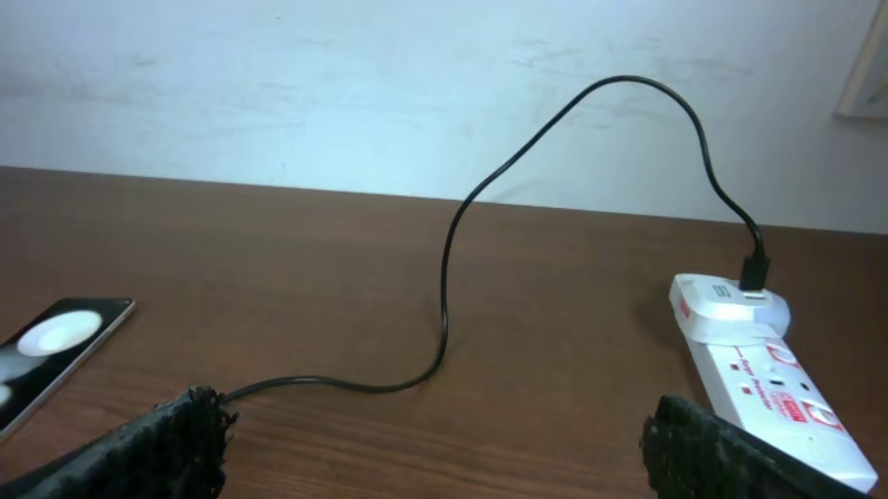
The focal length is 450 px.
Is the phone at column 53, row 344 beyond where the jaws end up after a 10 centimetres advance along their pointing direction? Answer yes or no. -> yes
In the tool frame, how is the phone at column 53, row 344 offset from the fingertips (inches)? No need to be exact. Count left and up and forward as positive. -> (12, -6, 9)
